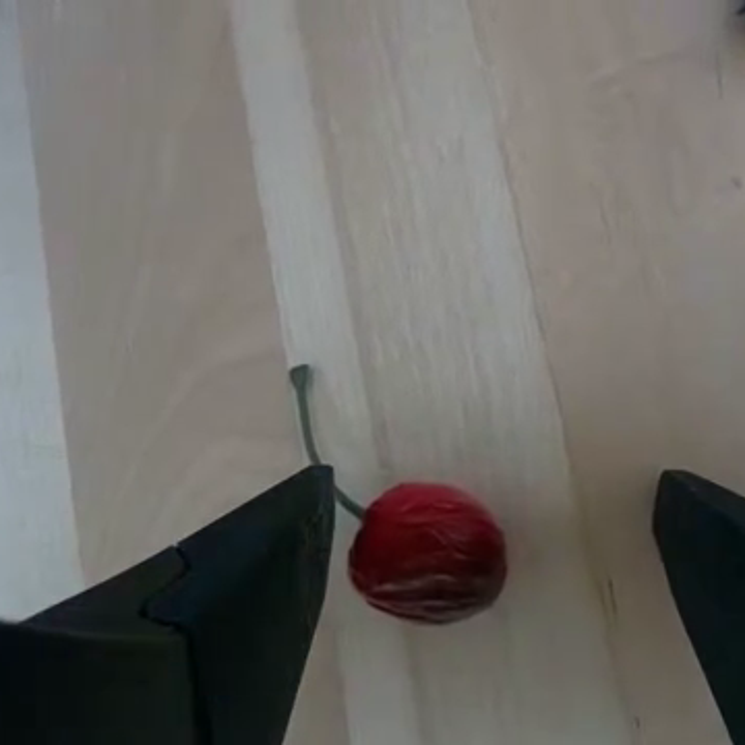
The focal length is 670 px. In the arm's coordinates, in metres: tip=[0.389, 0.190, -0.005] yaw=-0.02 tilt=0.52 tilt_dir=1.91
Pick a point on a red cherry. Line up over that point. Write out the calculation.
Red cherry: pixel (427, 549)
Spot straight below the gripper: (502, 494)
Offset right in the picture ≈ -0.010 m
Offset up in the picture ≈ -0.008 m
Picture right, in the arm's axes = (cos(yaw), sin(yaw)) = (cos(-0.02), sin(-0.02)) = (1.000, -0.020)
Picture up, in the arm's axes = (-sin(yaw), cos(yaw)) = (0.020, 1.000)
Move = offset right × picture right + offset up × picture up = -0.010 × (1.000, -0.020) + (-0.008) × (0.020, 1.000) = (-0.010, -0.008) m
Goal = tip + move = (0.389, 0.190) + (-0.010, -0.008) = (0.379, 0.182) m
Length of the move = √((-0.010)² + (-0.008)²) = 0.013 m
Already lined up (within 0.02 m)? 0.013 < 0.02, so yes
